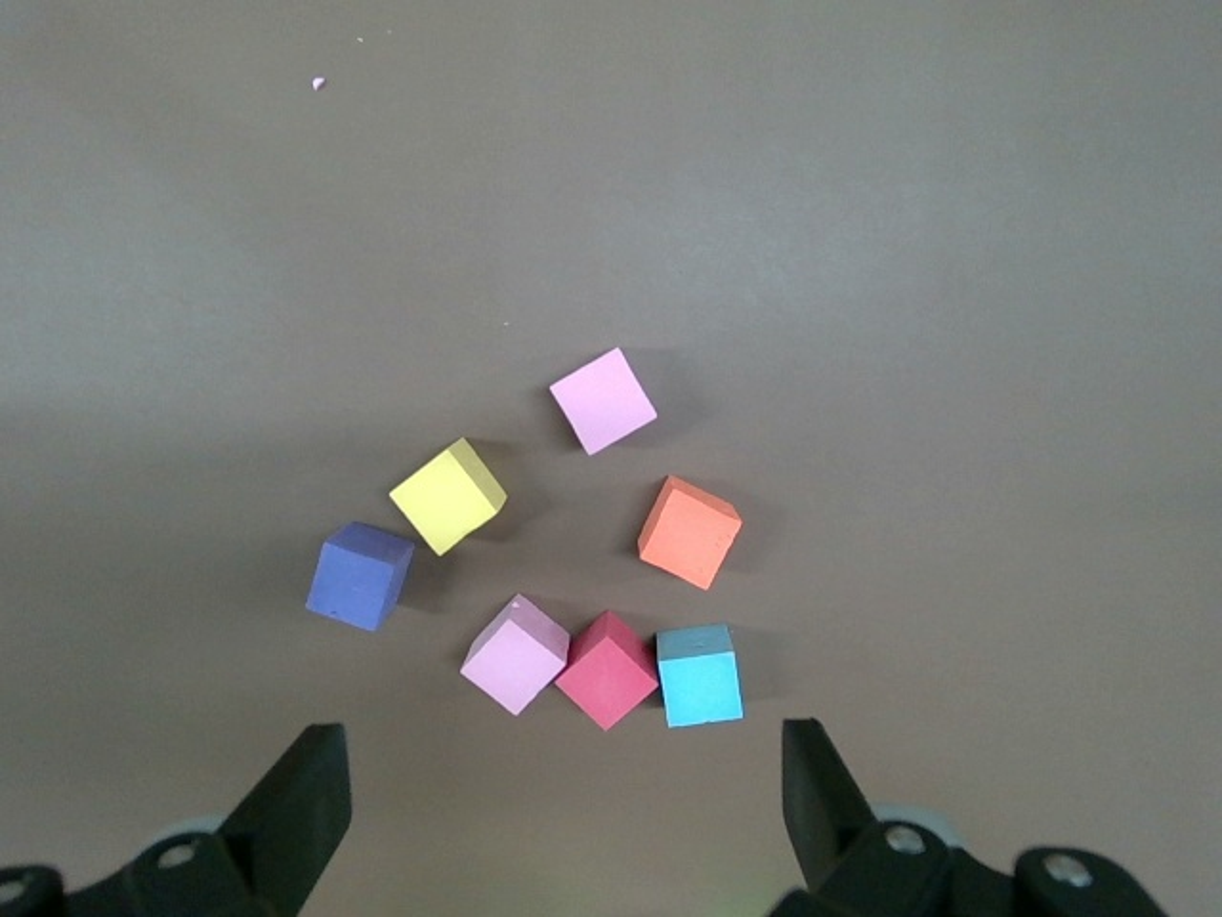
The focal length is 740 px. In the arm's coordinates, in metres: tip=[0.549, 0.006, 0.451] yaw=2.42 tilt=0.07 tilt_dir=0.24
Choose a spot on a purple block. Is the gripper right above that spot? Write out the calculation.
Purple block: at (604, 402)
Where the gripper would land: (617, 440)
Error right in the image ~ -0.008 m
Error up in the image ~ 0.037 m
Image right, in the arm's axes = (cos(yaw), sin(yaw)) = (cos(2.42), sin(2.42)) = (-0.751, 0.661)
Image up, in the arm's axes = (-sin(yaw), cos(yaw)) = (-0.661, -0.751)
Move = error right * image right + error up * image up = -0.008 * (-0.751, 0.661) + 0.037 * (-0.661, -0.751) = (-0.018, -0.033) m
New position = tip + move = (0.549, 0.006) + (-0.018, -0.033) = (0.531, -0.027) m
Distance to move = sqrt((-0.018)**2 + (-0.033)**2) = 0.038 m
Lined up (within 0.02 m)? 0.038 >= 0.02, so no
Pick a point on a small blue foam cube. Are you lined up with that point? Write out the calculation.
Small blue foam cube: at (697, 663)
Where the gripper would land: (617, 440)
Error right in the image ~ 0.064 m
Error up in the image ~ -0.174 m
Image right, in the arm's axes = (cos(yaw), sin(yaw)) = (cos(2.42), sin(2.42)) = (-0.751, 0.661)
Image up, in the arm's axes = (-sin(yaw), cos(yaw)) = (-0.661, -0.751)
Move = error right * image right + error up * image up = 0.064 * (-0.751, 0.661) + (-0.174) * (-0.661, -0.751) = (0.067, 0.173) m
New position = tip + move = (0.549, 0.006) + (0.067, 0.173) = (0.616, 0.179) m
Distance to move = sqrt(0.067**2 + 0.173**2) = 0.186 m
Lined up (within 0.02 m)? 0.186 >= 0.02, so no
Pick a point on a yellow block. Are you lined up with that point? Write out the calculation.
Yellow block: at (451, 495)
Where the gripper would land: (617, 440)
Error right in the image ~ -0.125 m
Error up in the image ~ -0.034 m
Image right, in the arm's axes = (cos(yaw), sin(yaw)) = (cos(2.42), sin(2.42)) = (-0.751, 0.661)
Image up, in the arm's axes = (-sin(yaw), cos(yaw)) = (-0.661, -0.751)
Move = error right * image right + error up * image up = -0.125 * (-0.751, 0.661) + (-0.034) * (-0.661, -0.751) = (0.116, -0.057) m
New position = tip + move = (0.549, 0.006) + (0.116, -0.057) = (0.665, -0.051) m
Distance to move = sqrt(0.116**2 + (-0.057)**2) = 0.129 m
Lined up (within 0.02 m)? 0.129 >= 0.02, so no
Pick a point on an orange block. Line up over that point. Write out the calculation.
Orange block: at (690, 530)
Where the gripper would land: (617, 440)
Error right in the image ~ 0.056 m
Error up in the image ~ -0.061 m
Image right, in the arm's axes = (cos(yaw), sin(yaw)) = (cos(2.42), sin(2.42)) = (-0.751, 0.661)
Image up, in the arm's axes = (-sin(yaw), cos(yaw)) = (-0.661, -0.751)
Move = error right * image right + error up * image up = 0.056 * (-0.751, 0.661) + (-0.061) * (-0.661, -0.751) = (-0.002, 0.083) m
New position = tip + move = (0.549, 0.006) + (-0.002, 0.083) = (0.547, 0.089) m
Distance to move = sqrt((-0.002)**2 + 0.083**2) = 0.083 m
Already lined up (within 0.02 m)? 0.083 >= 0.02, so no
